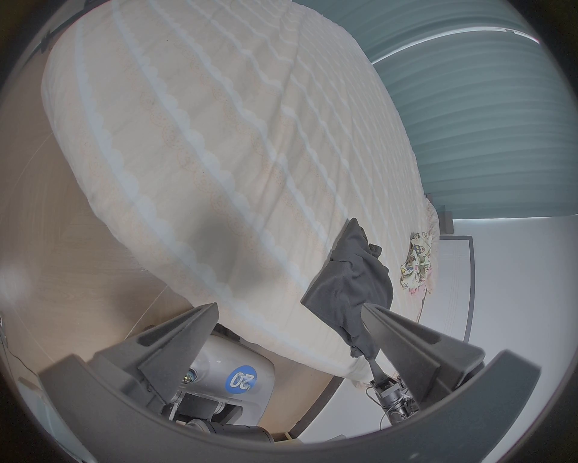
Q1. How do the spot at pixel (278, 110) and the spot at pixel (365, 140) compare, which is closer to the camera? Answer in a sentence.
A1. It looks like the spot at pixel (278, 110) is nearer.

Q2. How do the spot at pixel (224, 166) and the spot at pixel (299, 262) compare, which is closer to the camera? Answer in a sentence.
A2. It looks like the spot at pixel (224, 166) is nearer.

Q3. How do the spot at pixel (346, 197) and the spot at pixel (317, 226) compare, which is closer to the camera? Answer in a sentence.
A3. It looks like the spot at pixel (317, 226) is nearer.

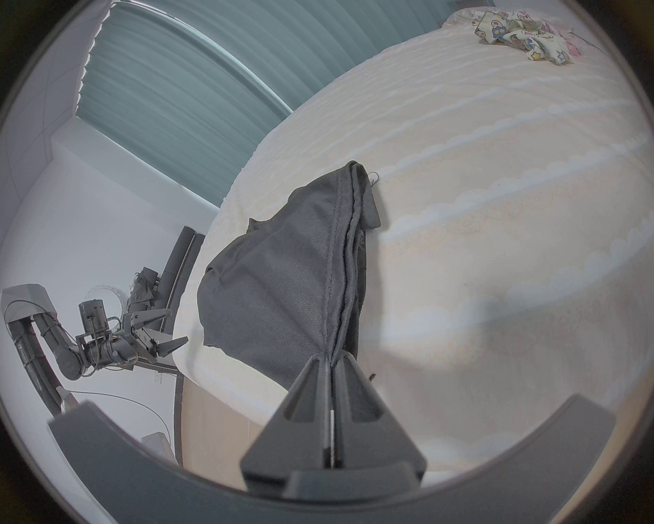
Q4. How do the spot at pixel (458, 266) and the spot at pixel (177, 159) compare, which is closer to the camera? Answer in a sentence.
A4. It looks like the spot at pixel (458, 266) is nearer.

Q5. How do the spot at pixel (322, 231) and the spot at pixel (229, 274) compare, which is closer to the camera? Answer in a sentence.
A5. It looks like the spot at pixel (322, 231) is nearer.

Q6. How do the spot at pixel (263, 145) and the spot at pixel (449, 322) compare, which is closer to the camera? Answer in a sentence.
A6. It looks like the spot at pixel (449, 322) is nearer.

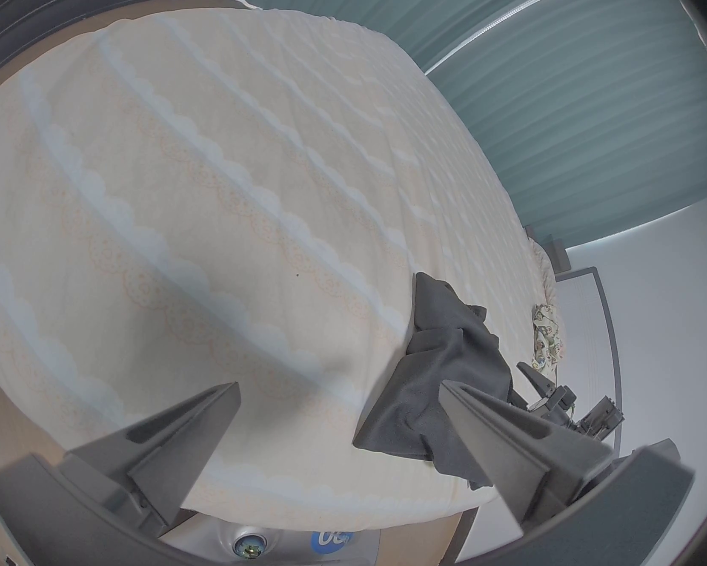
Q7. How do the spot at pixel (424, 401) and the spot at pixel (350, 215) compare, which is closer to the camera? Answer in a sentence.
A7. It looks like the spot at pixel (424, 401) is nearer.

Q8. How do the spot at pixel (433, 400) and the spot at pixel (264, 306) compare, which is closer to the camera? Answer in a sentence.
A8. It looks like the spot at pixel (264, 306) is nearer.

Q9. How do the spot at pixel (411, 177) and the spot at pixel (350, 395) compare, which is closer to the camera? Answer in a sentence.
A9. It looks like the spot at pixel (350, 395) is nearer.

